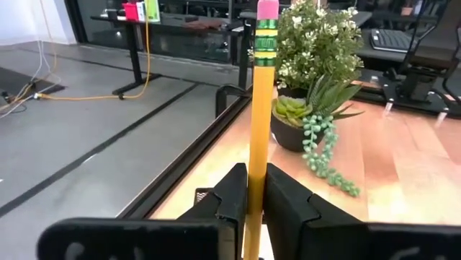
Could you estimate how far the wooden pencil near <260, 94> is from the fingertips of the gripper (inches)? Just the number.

1.7

